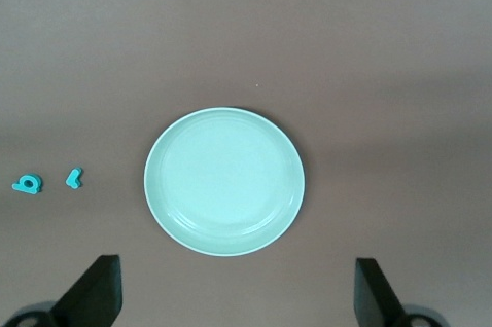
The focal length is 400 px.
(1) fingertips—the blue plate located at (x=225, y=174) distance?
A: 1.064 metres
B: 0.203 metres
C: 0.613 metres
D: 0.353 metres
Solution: D
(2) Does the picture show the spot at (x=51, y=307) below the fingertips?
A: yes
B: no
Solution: A
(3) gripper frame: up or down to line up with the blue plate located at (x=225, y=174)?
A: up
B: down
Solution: B
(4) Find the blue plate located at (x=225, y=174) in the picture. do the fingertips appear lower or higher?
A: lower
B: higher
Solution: A
